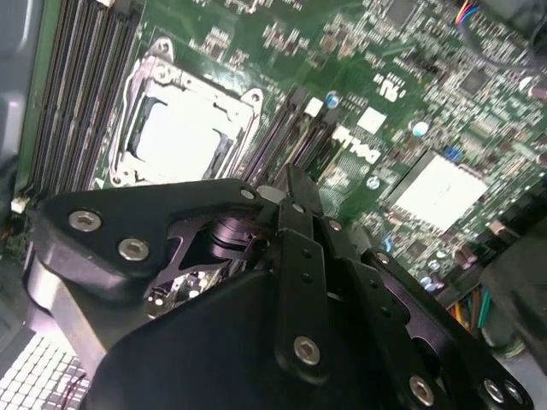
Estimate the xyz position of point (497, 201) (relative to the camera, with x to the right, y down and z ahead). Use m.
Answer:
(0.152, -0.001, 0.226)

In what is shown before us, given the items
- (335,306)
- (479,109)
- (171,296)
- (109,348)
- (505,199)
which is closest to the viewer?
(109,348)

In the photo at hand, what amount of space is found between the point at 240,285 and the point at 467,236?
0.217m

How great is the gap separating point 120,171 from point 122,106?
0.144 feet

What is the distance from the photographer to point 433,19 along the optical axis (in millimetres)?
172

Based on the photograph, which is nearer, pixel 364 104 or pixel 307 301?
pixel 307 301

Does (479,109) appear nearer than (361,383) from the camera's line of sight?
No

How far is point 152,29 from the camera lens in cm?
17.8

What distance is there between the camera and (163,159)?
0.210 meters

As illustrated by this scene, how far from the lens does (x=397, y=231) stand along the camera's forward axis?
241 mm

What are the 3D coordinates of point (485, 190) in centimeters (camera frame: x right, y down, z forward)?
(13.4, -0.8, 21.1)

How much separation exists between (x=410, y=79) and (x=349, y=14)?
4.9 cm

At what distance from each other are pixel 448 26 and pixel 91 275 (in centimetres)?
19.7

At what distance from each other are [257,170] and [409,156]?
96 millimetres

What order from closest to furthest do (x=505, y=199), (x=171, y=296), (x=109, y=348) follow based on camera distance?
(x=109, y=348) → (x=505, y=199) → (x=171, y=296)

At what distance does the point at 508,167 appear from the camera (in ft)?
0.698

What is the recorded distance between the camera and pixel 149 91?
0.190 metres

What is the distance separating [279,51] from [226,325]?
156mm

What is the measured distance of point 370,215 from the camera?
23.5cm

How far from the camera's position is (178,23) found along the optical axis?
17.7 centimetres

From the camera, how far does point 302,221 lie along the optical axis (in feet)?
0.409

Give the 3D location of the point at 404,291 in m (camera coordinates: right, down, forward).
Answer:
(0.044, 0.030, 0.112)

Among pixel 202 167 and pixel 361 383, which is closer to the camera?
pixel 361 383
